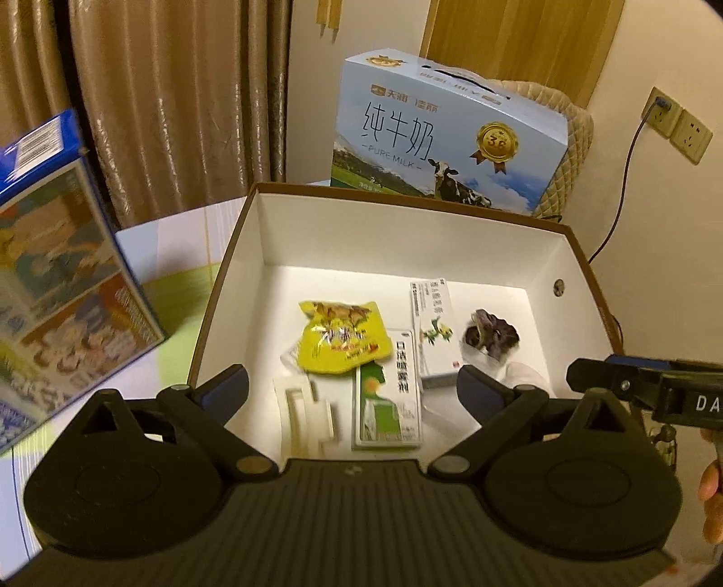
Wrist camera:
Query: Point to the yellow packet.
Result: 344,339
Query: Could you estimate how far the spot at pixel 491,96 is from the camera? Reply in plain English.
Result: In this image, the depth of the spot at pixel 491,96 is roughly 12 in.
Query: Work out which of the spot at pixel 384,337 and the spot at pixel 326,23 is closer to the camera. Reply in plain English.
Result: Between the spot at pixel 384,337 and the spot at pixel 326,23, the one more in the foreground is the spot at pixel 384,337.
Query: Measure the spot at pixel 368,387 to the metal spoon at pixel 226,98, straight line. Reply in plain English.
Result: I can't see the metal spoon here.
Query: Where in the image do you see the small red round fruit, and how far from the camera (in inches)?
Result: There isn't a small red round fruit in this view.
